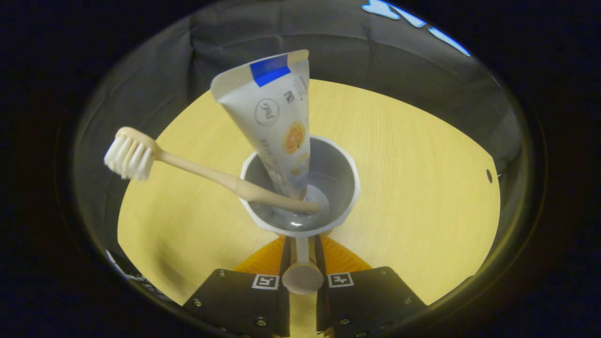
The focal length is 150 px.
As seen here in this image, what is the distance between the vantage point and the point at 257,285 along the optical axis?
6.1 cm

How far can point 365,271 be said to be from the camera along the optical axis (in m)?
0.069

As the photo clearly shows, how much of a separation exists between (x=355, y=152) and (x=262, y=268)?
255mm

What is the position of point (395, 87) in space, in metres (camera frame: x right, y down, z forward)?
(0.418, -0.464, 0.431)

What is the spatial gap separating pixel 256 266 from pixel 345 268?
0.183 ft

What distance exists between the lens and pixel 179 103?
1.871ft

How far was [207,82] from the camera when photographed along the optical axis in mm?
527

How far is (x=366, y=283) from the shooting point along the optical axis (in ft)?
0.188

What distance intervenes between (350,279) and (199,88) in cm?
95.4

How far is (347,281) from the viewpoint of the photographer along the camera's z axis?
6.3 centimetres

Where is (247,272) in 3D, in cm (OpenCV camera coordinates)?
(-3.0, 6.1, 7.6)

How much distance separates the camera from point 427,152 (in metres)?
0.267

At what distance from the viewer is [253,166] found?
0.359 ft

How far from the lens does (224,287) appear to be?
0.054 meters

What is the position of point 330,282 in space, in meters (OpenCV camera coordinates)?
(0.018, 0.058, 0.064)

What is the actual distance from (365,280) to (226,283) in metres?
0.073

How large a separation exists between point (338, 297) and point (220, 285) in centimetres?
5.9
